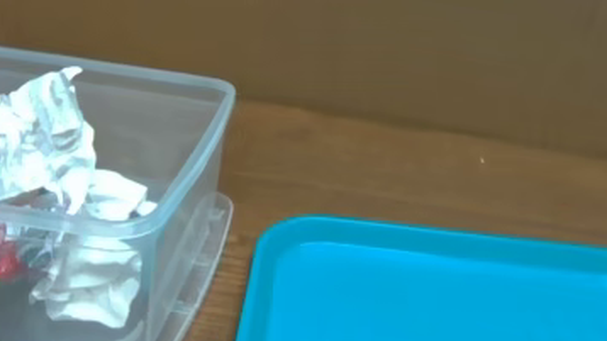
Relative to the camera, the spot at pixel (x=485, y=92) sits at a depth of 0.584 metres.
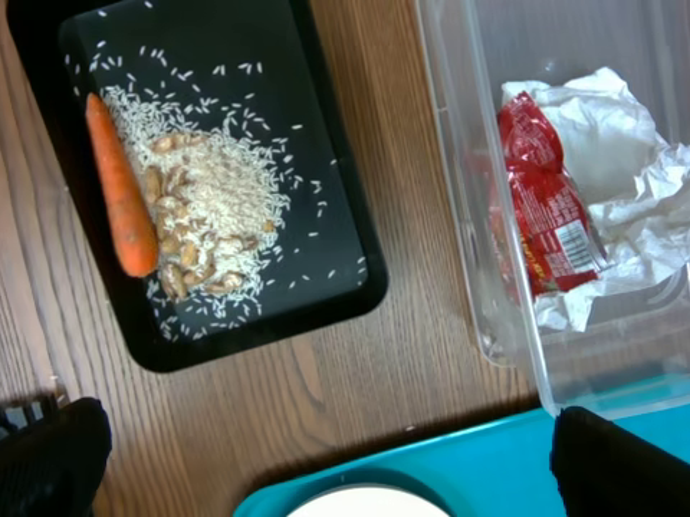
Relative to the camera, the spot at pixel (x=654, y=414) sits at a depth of 0.391 metres.
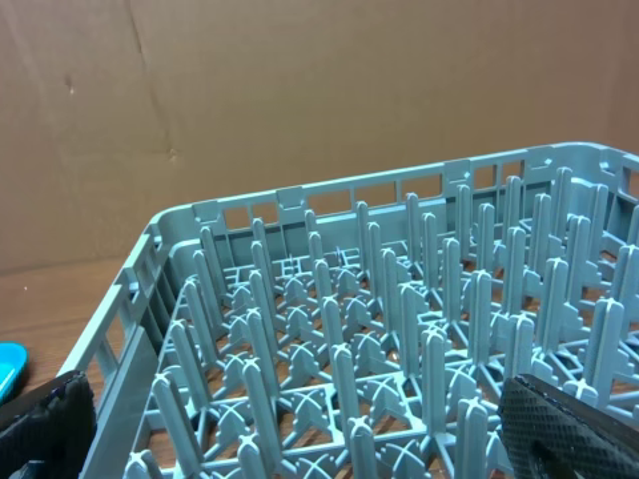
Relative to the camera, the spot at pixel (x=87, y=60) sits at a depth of 0.507 metres.
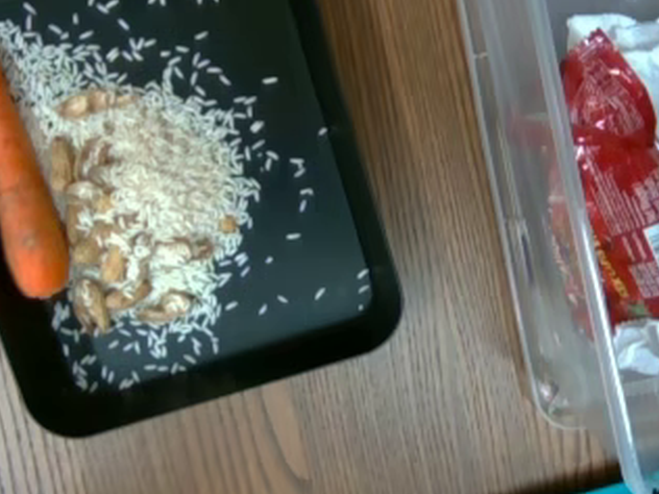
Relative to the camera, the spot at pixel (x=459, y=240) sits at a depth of 0.359 metres.
